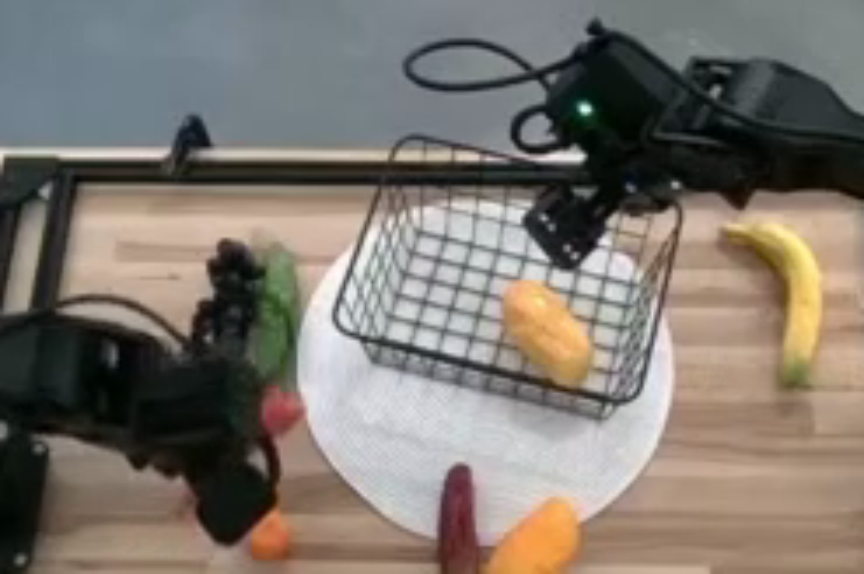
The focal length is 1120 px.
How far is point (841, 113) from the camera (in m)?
0.697
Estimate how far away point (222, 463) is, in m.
0.887
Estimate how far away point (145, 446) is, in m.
0.819
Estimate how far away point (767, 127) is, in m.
0.690
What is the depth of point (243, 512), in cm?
85.1
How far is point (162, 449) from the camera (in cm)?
83.7
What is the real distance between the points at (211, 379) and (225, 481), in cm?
13.3
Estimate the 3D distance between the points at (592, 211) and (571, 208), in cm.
2.1
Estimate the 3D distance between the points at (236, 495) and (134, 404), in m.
0.131
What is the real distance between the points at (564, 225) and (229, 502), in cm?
33.2
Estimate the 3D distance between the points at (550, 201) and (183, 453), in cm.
34.1
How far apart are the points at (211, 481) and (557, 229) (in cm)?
33.2
